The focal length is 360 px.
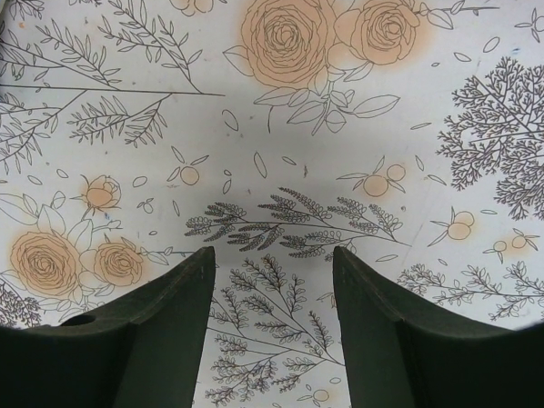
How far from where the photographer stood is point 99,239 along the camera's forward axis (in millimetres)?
187

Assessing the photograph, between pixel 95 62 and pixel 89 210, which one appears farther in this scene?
pixel 89 210

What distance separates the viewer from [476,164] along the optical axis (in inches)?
6.41

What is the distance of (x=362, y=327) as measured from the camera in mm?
96

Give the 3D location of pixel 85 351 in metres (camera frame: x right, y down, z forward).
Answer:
(-0.026, 0.021, 0.050)

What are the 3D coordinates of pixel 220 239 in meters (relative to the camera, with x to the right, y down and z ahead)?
(-0.026, 0.018, 0.183)

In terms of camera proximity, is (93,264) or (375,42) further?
(93,264)

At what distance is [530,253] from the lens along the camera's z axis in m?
0.173

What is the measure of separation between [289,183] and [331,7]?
0.253 ft

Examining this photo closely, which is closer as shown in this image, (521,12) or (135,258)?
(521,12)

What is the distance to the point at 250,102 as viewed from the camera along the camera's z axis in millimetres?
162

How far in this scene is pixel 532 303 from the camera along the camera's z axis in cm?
18.1

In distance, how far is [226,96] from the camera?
16.2cm

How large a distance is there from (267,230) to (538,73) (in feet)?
0.452

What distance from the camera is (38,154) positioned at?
0.176m

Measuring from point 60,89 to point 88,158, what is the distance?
33 millimetres

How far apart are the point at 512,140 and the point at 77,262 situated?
0.224m

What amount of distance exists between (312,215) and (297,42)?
0.259 ft

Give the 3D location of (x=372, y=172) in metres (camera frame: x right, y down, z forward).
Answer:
(0.047, -0.015, 0.167)

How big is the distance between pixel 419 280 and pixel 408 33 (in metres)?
0.117

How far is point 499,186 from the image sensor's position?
0.541 ft
